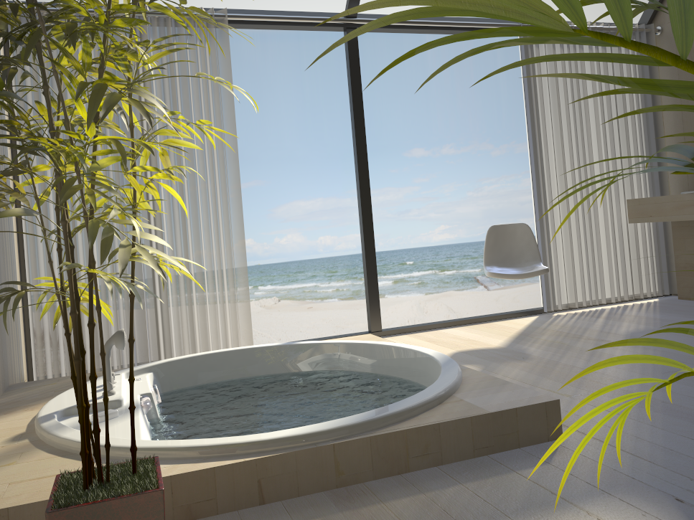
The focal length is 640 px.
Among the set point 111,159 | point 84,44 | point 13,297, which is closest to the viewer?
point 84,44

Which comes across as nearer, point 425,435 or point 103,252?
point 103,252

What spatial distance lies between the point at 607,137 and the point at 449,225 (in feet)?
33.5

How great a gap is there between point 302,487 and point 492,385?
0.83 meters

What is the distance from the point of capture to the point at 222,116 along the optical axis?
12.4ft

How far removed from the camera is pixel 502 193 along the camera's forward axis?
48.8ft

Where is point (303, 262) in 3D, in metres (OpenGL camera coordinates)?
(-1.00, -0.04, -14.54)

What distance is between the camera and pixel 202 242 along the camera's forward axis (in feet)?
12.2

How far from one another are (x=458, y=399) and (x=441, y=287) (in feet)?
42.4

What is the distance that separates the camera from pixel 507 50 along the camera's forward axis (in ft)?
48.2

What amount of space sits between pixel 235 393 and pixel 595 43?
2.71 meters

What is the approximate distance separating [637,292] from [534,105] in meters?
1.62

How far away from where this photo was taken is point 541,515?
61.4 inches

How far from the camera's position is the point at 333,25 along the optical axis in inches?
160

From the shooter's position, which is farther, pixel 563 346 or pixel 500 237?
pixel 500 237

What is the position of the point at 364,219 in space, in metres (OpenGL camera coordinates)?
(0.11, 0.26, -4.17)

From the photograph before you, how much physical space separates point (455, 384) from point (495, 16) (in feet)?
6.44

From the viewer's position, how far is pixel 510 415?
200 centimetres

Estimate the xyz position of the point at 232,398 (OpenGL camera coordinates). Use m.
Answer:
(-0.50, -0.61, -2.84)

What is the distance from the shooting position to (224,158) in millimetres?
3719

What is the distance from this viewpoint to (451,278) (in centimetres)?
1494

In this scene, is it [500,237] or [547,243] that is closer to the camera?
[500,237]

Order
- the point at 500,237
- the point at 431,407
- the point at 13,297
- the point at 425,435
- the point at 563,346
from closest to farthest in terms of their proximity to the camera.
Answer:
the point at 425,435
the point at 431,407
the point at 13,297
the point at 563,346
the point at 500,237
